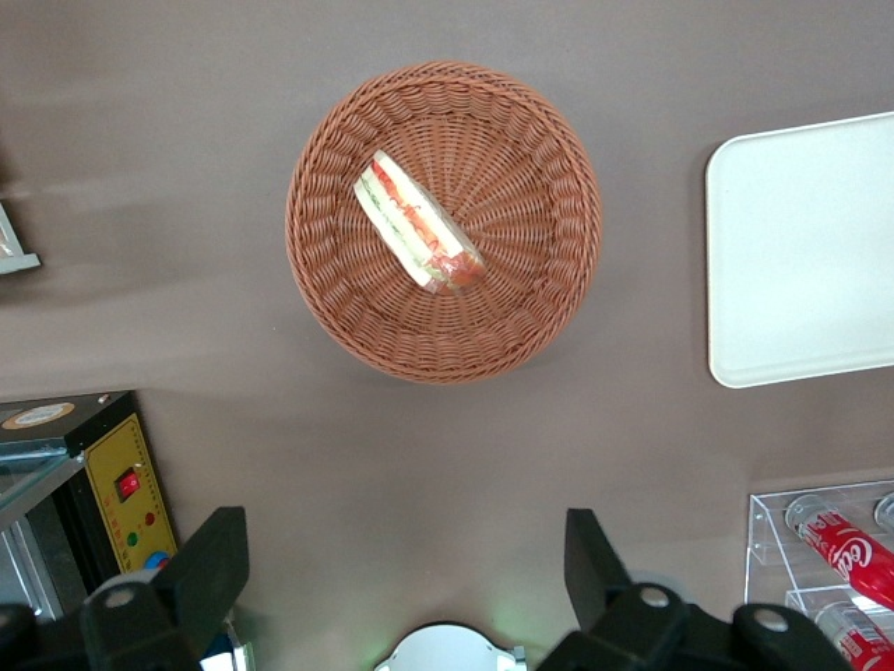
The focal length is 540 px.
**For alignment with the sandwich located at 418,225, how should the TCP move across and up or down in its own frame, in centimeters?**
Move the gripper 1.3 centimeters left and 10.0 centimeters up.

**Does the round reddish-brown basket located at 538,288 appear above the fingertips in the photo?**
Yes.

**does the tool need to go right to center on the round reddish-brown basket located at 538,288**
yes

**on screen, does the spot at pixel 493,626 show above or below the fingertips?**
The spot at pixel 493,626 appears below the fingertips in the image.

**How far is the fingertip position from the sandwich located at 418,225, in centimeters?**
I'd put it at 32.6 centimeters.

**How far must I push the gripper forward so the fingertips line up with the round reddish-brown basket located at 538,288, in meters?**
Still 0.402 meters.

